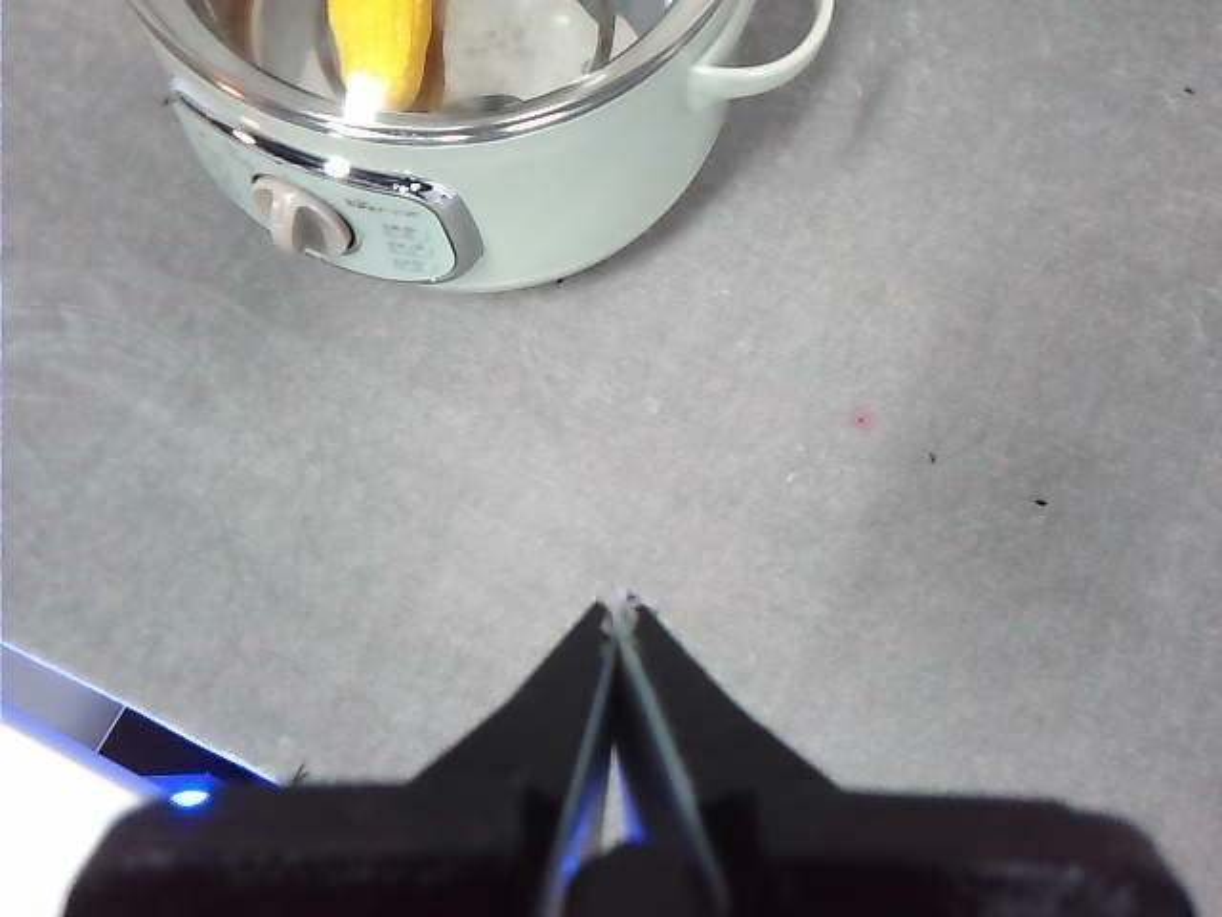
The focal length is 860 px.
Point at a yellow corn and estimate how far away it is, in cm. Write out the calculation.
Position in the image: (379, 54)
Edges: (337, 59), (428, 59)
Size in pixels = 428 - 337 = 91 px
True size: about 3.6 cm
Depth = focal length * true size / size in pixels = 860 * 3.6 / 91 = 34.0 cm
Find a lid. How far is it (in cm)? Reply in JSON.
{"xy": [480, 58], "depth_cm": 40.0}
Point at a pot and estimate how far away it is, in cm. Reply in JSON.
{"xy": [537, 182], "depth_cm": 31.5}
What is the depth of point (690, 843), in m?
0.077
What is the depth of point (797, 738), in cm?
37.4
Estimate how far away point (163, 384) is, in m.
0.398
